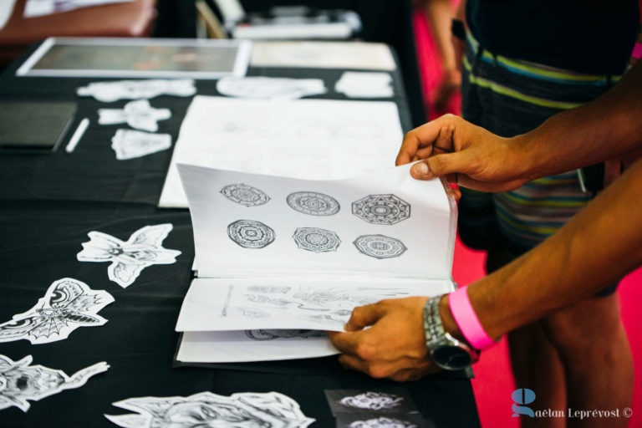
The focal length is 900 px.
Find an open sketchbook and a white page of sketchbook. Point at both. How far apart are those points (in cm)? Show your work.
Open sketchbook: at (304, 257), depth ≈ 104.2 cm
White page of sketchbook: at (288, 301), depth ≈ 99.5 cm
Difference across the image ≈ 5.0 cm
Depth difference = 104.2 − 99.5 = 4.7 cm
Straight-line distance = √(difference across the image² + depth difference²) = √(5.0² + 4.7²) = 6.9 cm
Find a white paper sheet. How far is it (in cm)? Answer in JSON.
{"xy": [284, 139], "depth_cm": 133.0}
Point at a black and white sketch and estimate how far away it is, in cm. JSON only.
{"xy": [137, 89], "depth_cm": 150.2}
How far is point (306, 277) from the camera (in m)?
1.042
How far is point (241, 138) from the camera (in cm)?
133.3
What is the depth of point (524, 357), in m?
1.404
